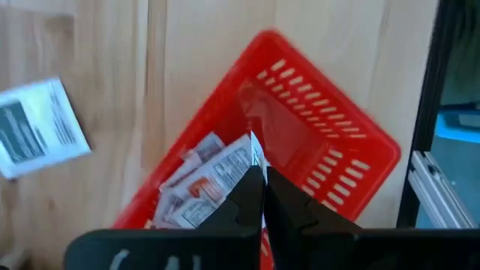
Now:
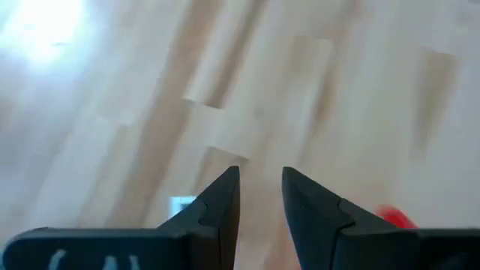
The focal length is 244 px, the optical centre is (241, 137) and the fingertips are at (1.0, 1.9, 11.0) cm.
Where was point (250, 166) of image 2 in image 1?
[76, 25]
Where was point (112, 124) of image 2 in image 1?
out of view
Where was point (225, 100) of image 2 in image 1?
out of view
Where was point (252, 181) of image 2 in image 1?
[86, 51]
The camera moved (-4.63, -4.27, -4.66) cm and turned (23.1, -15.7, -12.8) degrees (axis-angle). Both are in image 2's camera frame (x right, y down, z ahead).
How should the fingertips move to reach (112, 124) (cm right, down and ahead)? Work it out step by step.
Same point in image 1: out of view, so can't triangulate
Estimated depth ~ 26.2 cm
Right of the camera = (x - centre x) * depth / focal length = (112 - 241) * 26.2 / 244 = -13.9 cm
Down from the camera = (y - centre y) * depth / focal length = (124 - 137) * 26.2 / 244 = -1.4 cm
Offset = (right, down, depth) - fingertips = (-13.9, -1.4, 26.2) - (1.0, 1.9, 11.0) = (-14.9, -3.3, 15.2) cm
Is that point where the fingertips would close? no
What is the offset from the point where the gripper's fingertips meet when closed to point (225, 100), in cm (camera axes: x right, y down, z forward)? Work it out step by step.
Same point in image 1: out of view, so can't triangulate
Estimated depth ~ 26.0 cm
Right of the camera = (x - centre x) * depth / focal length = (225 - 241) * 26.0 / 244 = -1.7 cm
Down from the camera = (y - centre y) * depth / focal length = (100 - 137) * 26.0 / 244 = -3.9 cm
Offset = (right, down, depth) - fingertips = (-1.7, -3.9, 26.0) - (1.0, 1.9, 11.0) = (-2.7, -5.8, 15.0) cm
Is that point where the fingertips would close? no
